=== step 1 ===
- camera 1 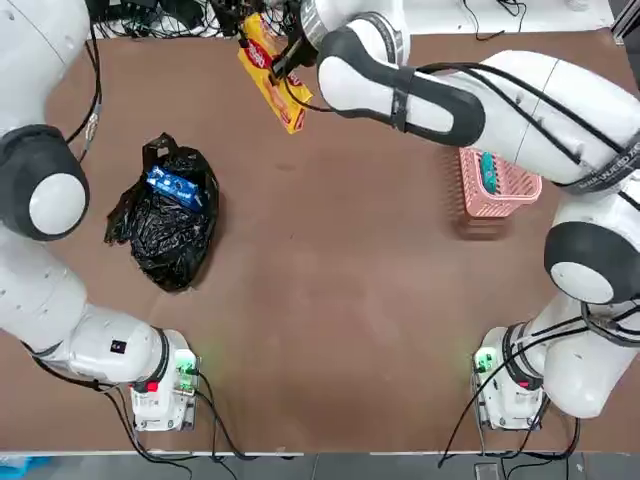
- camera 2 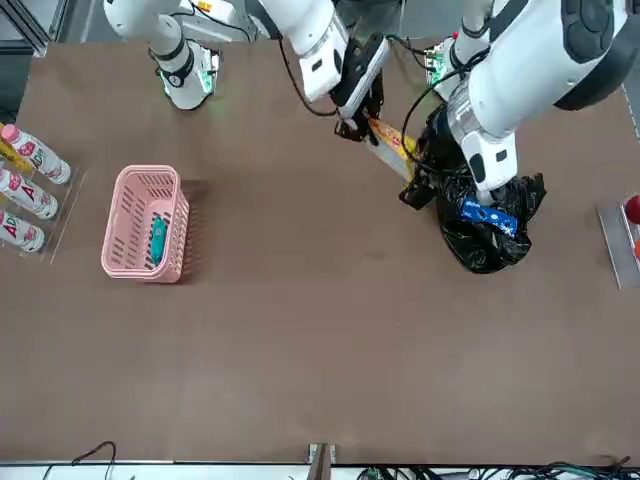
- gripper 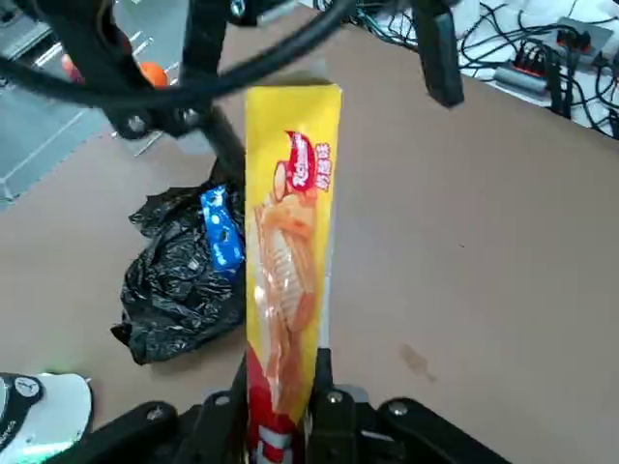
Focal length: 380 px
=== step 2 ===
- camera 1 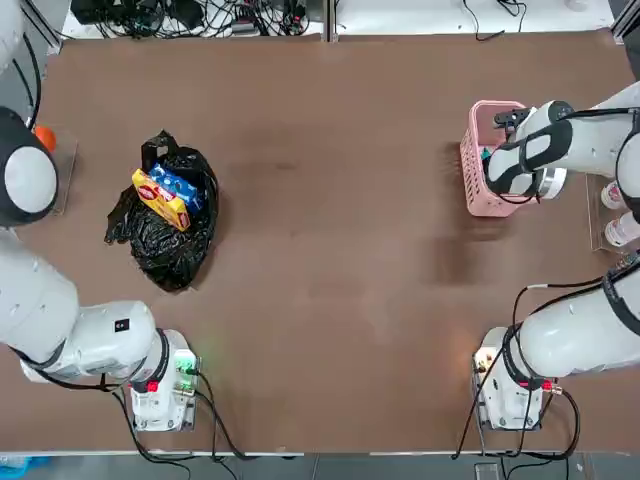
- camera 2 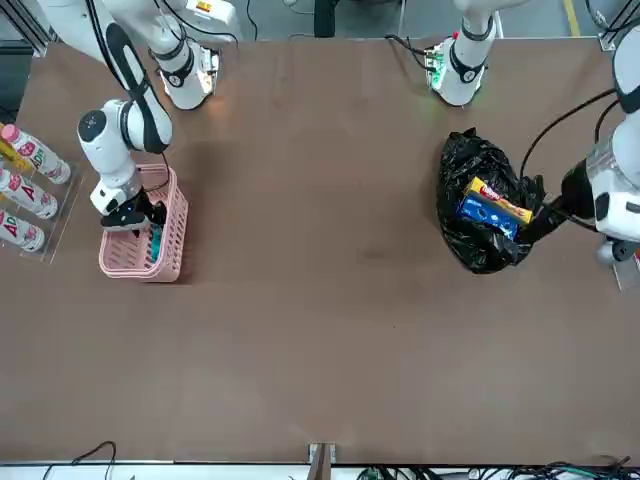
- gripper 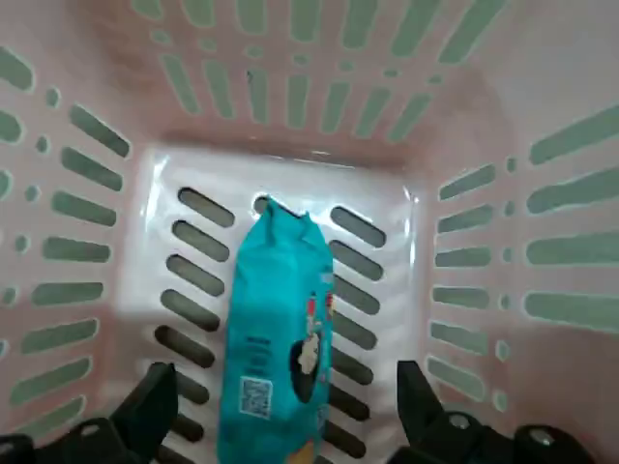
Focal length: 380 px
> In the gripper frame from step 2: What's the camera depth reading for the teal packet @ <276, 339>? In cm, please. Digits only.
14.4
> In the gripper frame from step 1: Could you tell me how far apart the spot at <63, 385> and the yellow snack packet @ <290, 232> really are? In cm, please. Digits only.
74.1
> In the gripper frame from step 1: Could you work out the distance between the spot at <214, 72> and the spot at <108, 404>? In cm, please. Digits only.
64.8
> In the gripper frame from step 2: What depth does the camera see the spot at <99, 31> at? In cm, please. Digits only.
12.5
